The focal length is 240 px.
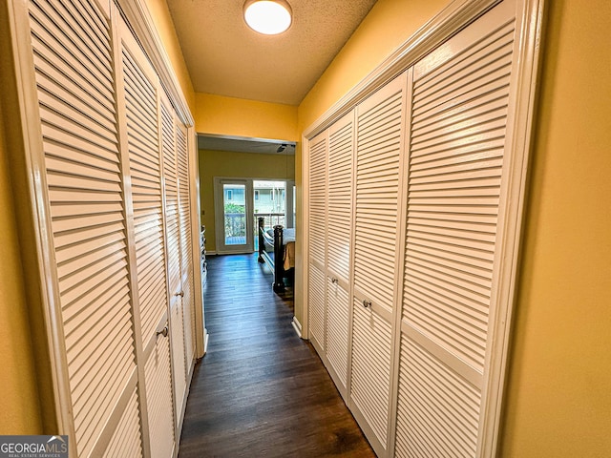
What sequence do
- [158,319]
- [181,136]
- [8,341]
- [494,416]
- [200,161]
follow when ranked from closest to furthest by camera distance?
[8,341]
[494,416]
[158,319]
[181,136]
[200,161]

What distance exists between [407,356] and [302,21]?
6.08 ft

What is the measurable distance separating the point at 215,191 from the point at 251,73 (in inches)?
180

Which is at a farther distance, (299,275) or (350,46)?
(299,275)

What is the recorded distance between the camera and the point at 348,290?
1687mm

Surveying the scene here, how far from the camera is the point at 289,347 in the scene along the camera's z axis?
246 centimetres

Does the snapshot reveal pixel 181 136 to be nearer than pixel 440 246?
No

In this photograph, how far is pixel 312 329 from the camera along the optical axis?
8.13ft

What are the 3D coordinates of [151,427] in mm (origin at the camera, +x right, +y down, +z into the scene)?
(-631, 815, 1002)

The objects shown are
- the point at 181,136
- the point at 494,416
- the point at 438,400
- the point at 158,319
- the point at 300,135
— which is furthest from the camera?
the point at 300,135

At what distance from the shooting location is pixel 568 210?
23.2 inches

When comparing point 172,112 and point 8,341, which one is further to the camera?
point 172,112

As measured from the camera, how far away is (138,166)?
96 cm

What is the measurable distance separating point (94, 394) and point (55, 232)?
417mm

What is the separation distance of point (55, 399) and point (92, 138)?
579 millimetres

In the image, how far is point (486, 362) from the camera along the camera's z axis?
0.75 m

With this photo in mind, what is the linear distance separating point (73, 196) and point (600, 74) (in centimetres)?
120

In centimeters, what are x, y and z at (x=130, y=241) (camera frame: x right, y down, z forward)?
(-59, 4, 82)

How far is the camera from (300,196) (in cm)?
255

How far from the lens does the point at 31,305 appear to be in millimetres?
424

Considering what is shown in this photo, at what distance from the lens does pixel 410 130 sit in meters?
1.09

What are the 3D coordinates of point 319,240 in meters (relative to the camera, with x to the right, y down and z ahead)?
(0.13, 0.11, 2.21)

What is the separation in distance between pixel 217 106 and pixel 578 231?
8.29ft
